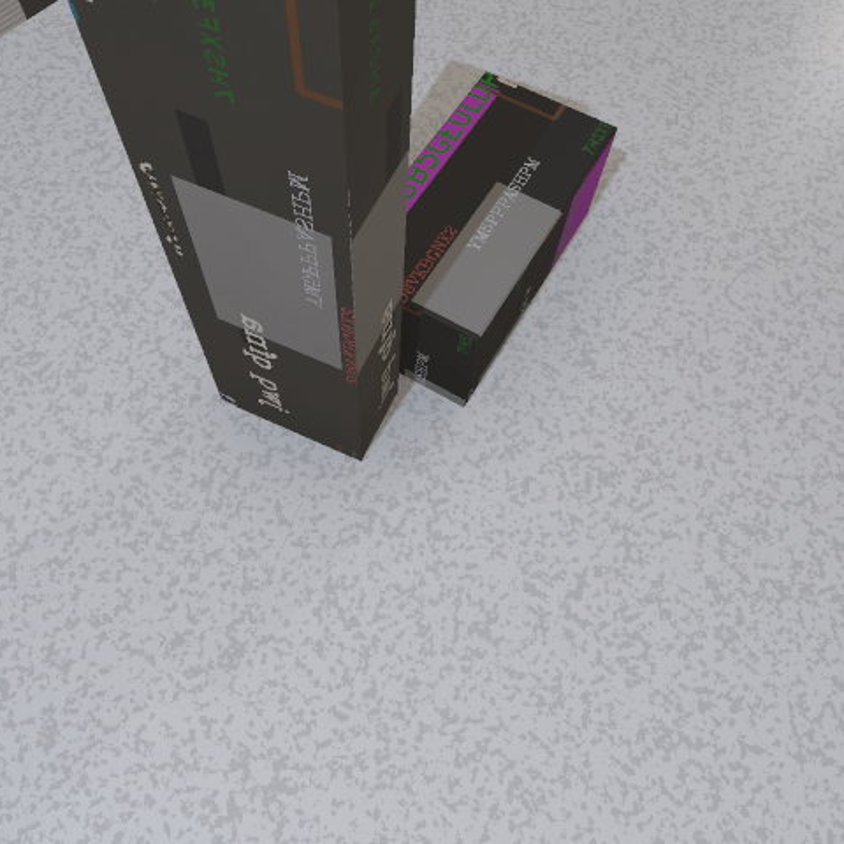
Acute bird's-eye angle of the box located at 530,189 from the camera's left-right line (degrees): 60
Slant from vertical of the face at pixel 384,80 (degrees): 0
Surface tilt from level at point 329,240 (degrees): 90
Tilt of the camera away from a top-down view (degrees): 26
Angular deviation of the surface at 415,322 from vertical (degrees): 0
